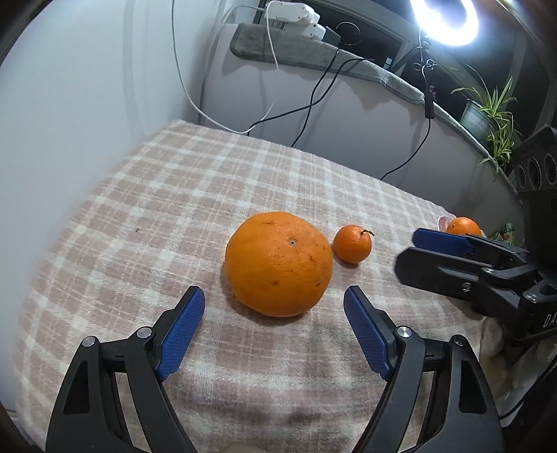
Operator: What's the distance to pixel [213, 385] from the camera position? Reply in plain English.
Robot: Pixel [213, 385] sits 10.2cm from the camera.
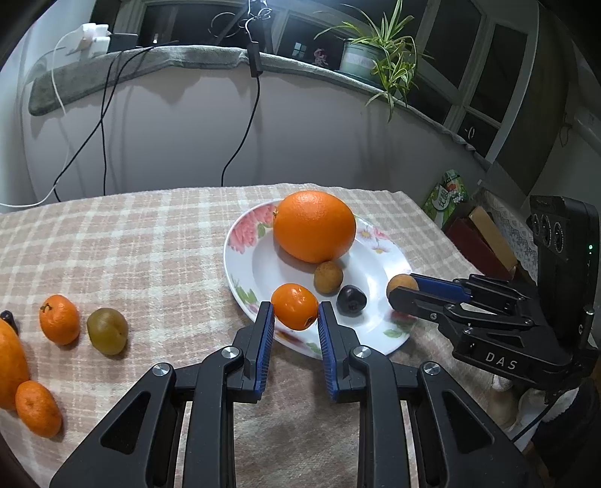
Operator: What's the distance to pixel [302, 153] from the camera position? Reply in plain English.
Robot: Pixel [302, 153] sits 47.3cm from the camera.
